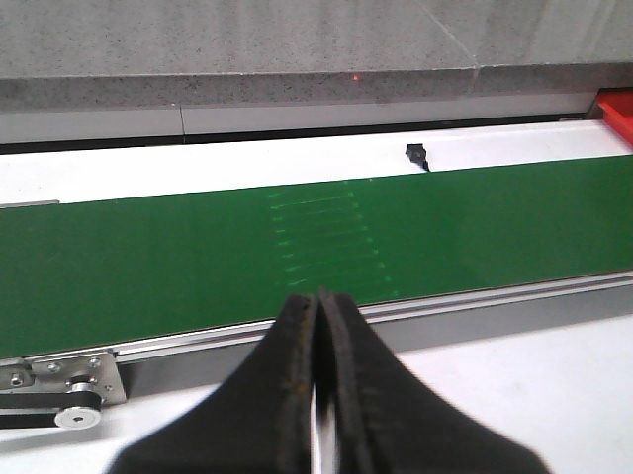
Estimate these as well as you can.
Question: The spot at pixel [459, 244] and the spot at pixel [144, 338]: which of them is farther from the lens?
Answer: the spot at pixel [459, 244]

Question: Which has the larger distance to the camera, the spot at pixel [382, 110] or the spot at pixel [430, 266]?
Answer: the spot at pixel [382, 110]

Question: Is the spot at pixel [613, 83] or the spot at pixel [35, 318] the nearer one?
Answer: the spot at pixel [35, 318]

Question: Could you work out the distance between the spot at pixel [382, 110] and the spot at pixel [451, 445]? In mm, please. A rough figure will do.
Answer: ~612 millimetres

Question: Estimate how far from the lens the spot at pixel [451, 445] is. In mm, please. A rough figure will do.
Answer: ~61 millimetres

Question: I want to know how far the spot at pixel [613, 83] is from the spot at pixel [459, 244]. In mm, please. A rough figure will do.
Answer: ~450 millimetres

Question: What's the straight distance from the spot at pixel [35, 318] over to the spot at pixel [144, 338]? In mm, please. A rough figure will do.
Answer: ~77 millimetres

